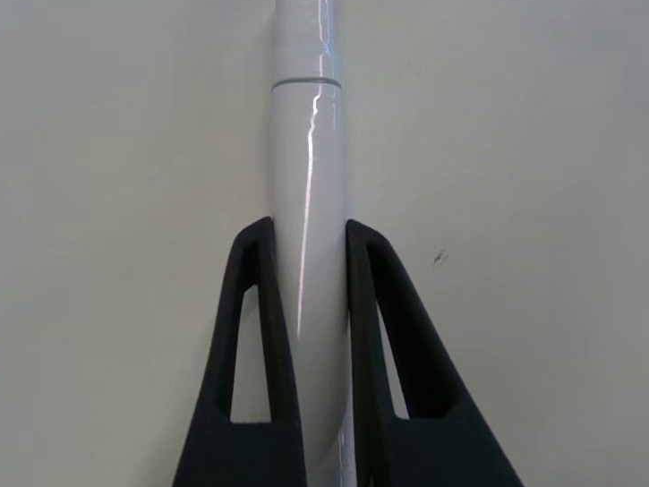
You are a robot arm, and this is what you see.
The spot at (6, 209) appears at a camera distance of 13.4 centimetres.
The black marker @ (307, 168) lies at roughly 12.0 centimetres from the camera.
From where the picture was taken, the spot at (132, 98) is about 14.4 centimetres away.
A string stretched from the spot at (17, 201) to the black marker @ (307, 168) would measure 7.3 centimetres.
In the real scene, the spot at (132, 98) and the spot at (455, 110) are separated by 8.2 centimetres, point to point.
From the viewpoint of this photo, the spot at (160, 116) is 14.4 centimetres away.
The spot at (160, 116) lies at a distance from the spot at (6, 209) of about 4.4 centimetres.
